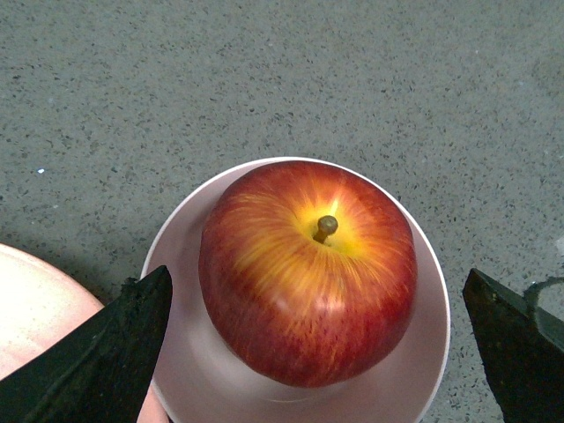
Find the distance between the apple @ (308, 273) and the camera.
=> It's about 9.8 cm away.
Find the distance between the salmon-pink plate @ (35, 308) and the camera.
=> It's about 14.1 cm away.
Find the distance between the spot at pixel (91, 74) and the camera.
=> It's about 21.3 cm away.
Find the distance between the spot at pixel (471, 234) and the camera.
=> It's about 20.6 cm away.
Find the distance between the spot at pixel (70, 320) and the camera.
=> It's about 13.8 cm away.
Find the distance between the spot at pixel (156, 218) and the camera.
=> It's about 18.2 cm away.
